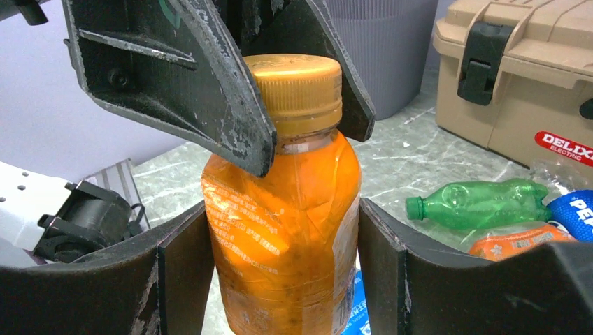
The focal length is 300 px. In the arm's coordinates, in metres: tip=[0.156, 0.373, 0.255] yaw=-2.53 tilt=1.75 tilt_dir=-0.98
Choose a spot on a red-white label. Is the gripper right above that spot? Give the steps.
Red-white label: pixel (565, 146)
Going straight down, the gripper lands at: (290, 204)
Offset right in the picture ≈ 0.321 m
Offset up in the picture ≈ 0.216 m
Picture right, in the arm's axes = (cos(yaw), sin(yaw)) = (cos(-2.53), sin(-2.53)) = (-0.819, -0.574)
Picture up, in the arm's axes = (-sin(yaw), cos(yaw)) = (0.574, -0.819)
Move = offset right × picture right + offset up × picture up = 0.321 × (-0.819, -0.574) + 0.216 × (0.574, -0.819) = (-0.139, -0.361) m
Target = tip + move = (0.156, 0.373) + (-0.139, -0.361) = (0.017, 0.012) m
Distance to move = √((-0.139)² + (-0.361)²) = 0.387 m
Lined up (within 0.02 m)? 0.387 ≥ 0.02, so no
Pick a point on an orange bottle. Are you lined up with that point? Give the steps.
Orange bottle: pixel (282, 216)
Going straight down, the gripper lands at: (290, 204)
Offset right in the picture ≈ 0.007 m (as if seen from straight overhead; perspective puts the point's pixel left of the landing spot)
Offset up in the picture ≈ -0.039 m
Picture right, in the arm's axes = (cos(yaw), sin(yaw)) = (cos(-2.53), sin(-2.53)) = (-0.819, -0.574)
Picture up, in the arm's axes = (-sin(yaw), cos(yaw)) = (0.574, -0.819)
Move = offset right × picture right + offset up × picture up = 0.007 × (-0.819, -0.574) + (-0.039) × (0.574, -0.819) = (-0.028, 0.028) m
Target = tip + move = (0.156, 0.373) + (-0.028, 0.028) = (0.128, 0.401) m
Distance to move = √((-0.028)² + 0.028²) = 0.040 m
Lined up (within 0.02 m)? 0.040 ≥ 0.02, so no
